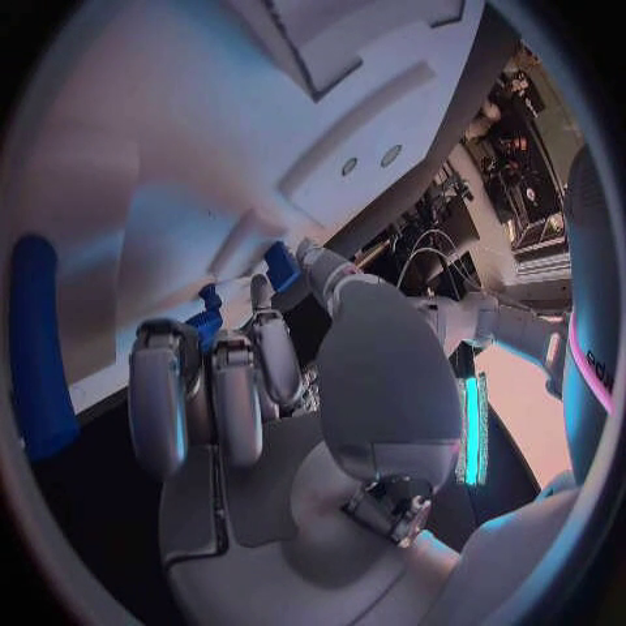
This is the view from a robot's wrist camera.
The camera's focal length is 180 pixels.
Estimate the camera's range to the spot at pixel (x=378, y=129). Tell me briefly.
About 79mm.

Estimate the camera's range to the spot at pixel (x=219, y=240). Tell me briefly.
About 94mm.

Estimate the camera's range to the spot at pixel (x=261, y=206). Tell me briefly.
About 94mm.

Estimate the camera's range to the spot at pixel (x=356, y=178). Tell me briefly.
About 121mm.

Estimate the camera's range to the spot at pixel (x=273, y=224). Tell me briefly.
About 116mm.

